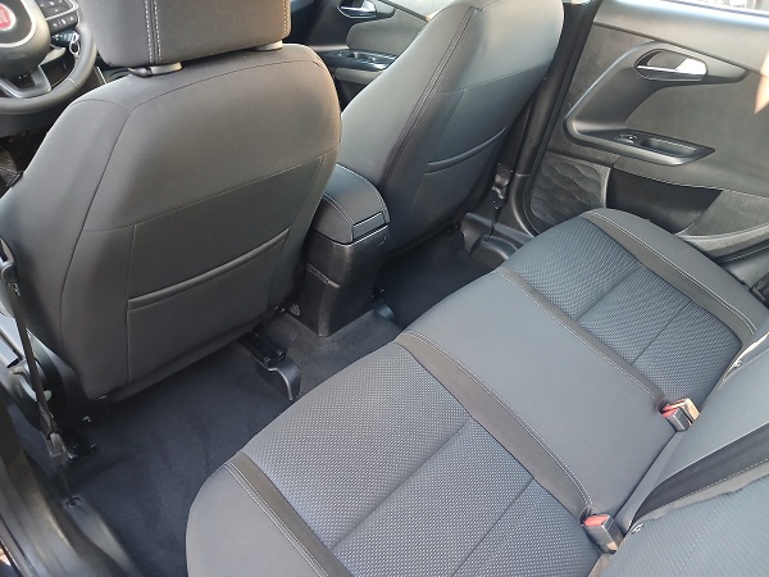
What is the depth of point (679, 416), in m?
1.12
